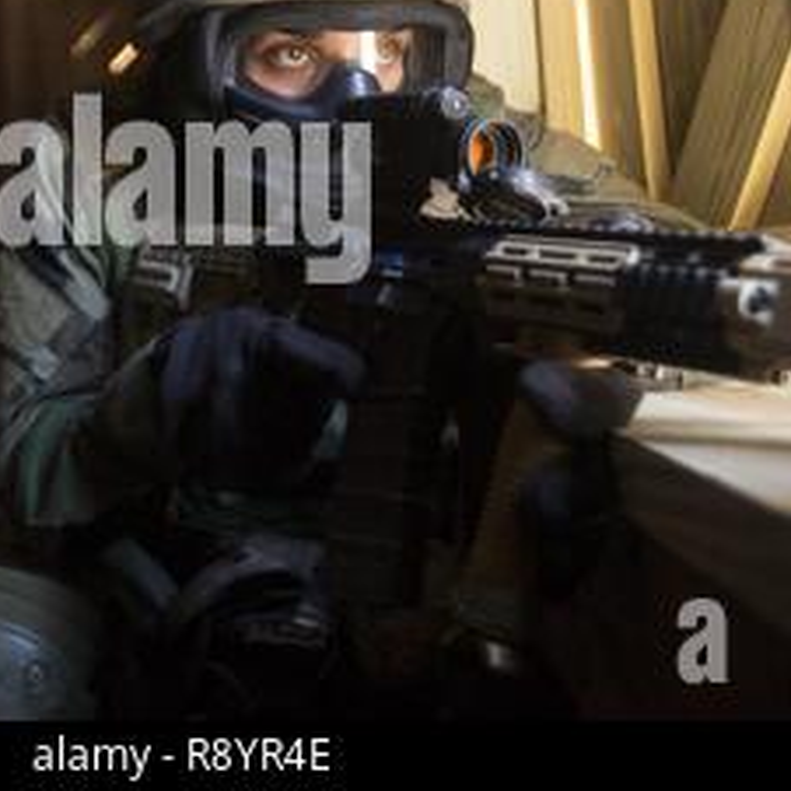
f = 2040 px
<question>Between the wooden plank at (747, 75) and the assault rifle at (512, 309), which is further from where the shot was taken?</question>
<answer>The wooden plank sits farther back.</answer>
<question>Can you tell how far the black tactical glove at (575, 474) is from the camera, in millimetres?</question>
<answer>Depth: 1429 mm.</answer>
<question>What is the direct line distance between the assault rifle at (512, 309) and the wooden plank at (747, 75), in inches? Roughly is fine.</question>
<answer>It comes to 19 in.</answer>
